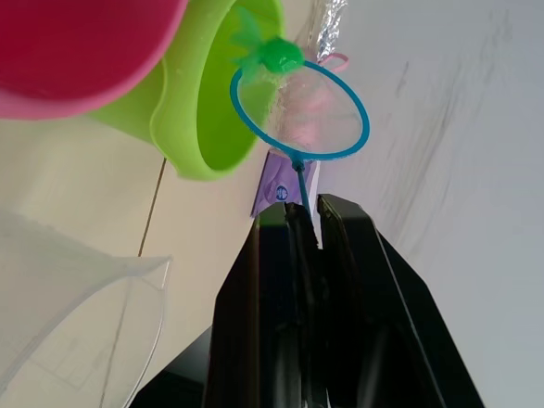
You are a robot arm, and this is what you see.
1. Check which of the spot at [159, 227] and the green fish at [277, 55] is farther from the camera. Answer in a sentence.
In this photo, of the spot at [159, 227] and the green fish at [277, 55], the more distant one is the spot at [159, 227].
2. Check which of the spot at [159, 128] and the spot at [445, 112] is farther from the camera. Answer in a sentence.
In this photo, of the spot at [159, 128] and the spot at [445, 112], the more distant one is the spot at [445, 112].
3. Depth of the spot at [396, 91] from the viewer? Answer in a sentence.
The spot at [396, 91] is at a depth of 60 centimeters.
